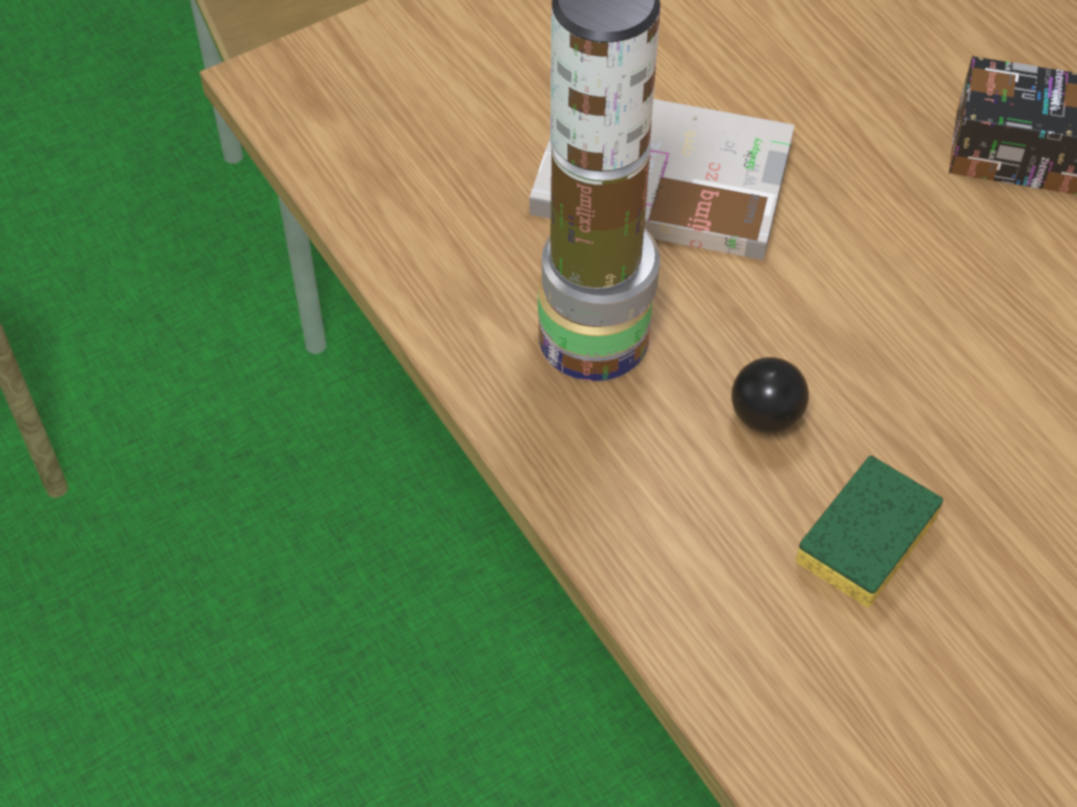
Work out how far the can located at column 602, row 80 is from the sponge located at column 869, row 530. Measure in m. Answer: 0.38 m
Work out how far the ball located at column 770, row 395 is from the point at column 595, row 195. Measure in m. Answer: 0.21 m
Work out how far the point at column 346, row 511 is from the point at column 260, row 698. Measure in m. Answer: 0.28 m
Work out how far the point at column 739, row 383 is from the point at column 460, row 603. Measure in m. Answer: 0.97 m
Work out how far the point at column 863, row 532 is from the point at column 65, row 27. Measure in m. Answer: 1.94 m
Find the depth of the ball located at column 770, row 395. Measure in m. Answer: 1.25 m
